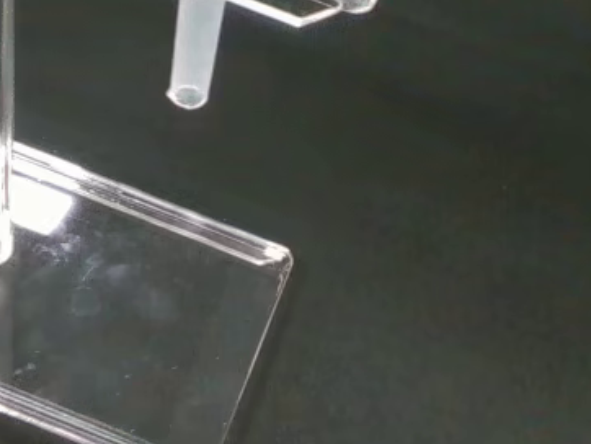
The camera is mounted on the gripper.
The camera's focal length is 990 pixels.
What's the camera's distance to the base plate at (56, 312) (millimeters)? No need to be exact. -> 336
How far off is point (116, 230) from whoever took this picture (millimeters)? No need to be exact. -> 362
Distance of point (17, 281) from the lens (millimeters)? No need to be exact. -> 340
Say which is more distant from the camera: point (69, 394) or point (160, 105). -> point (160, 105)
How far back from the lens is point (583, 369) (millimeters)? No need to be exact. -> 375
What's the distance to point (217, 188) from the camera position (millimeters)? No need to be exact. -> 389
Roughly how far is point (116, 230) from point (160, 105) in the actual scene (millimeters)? No need to be exact. -> 71
Camera-to-point (146, 216) range (millimeters)? No need to be exact. -> 369
